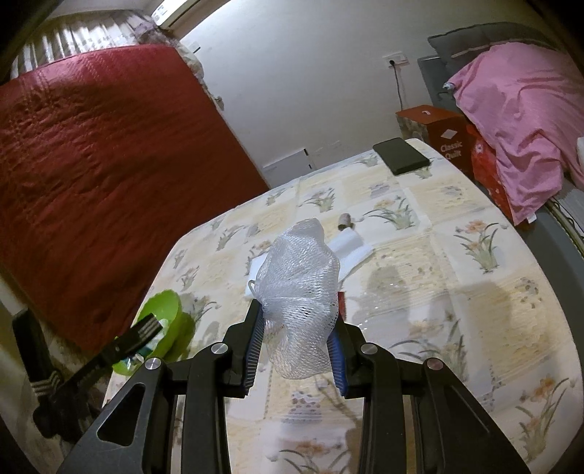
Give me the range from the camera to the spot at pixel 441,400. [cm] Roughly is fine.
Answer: around 4cm
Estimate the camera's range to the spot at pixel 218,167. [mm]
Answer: around 1352mm
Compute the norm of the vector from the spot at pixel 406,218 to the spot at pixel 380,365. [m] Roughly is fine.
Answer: around 0.26m
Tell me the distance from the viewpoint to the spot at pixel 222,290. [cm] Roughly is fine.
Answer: around 36cm
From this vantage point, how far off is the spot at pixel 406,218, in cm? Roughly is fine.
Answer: around 27cm
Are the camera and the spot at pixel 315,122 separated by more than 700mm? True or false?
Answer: true
